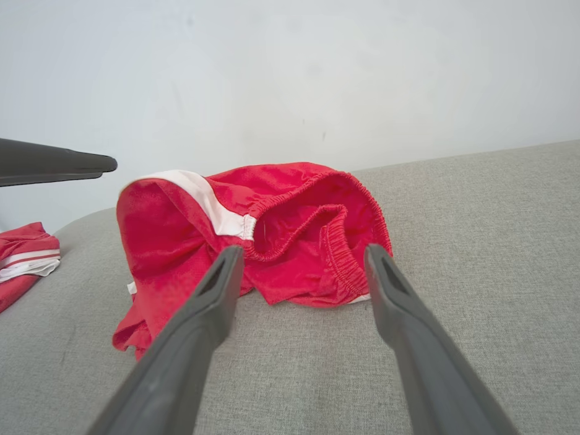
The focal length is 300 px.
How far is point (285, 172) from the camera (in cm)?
27.2
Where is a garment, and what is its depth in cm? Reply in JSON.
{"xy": [296, 211], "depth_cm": 24.8}
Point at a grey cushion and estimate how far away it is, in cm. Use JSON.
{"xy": [551, 234], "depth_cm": 24.0}
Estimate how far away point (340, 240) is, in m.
0.221
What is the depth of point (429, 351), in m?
0.070
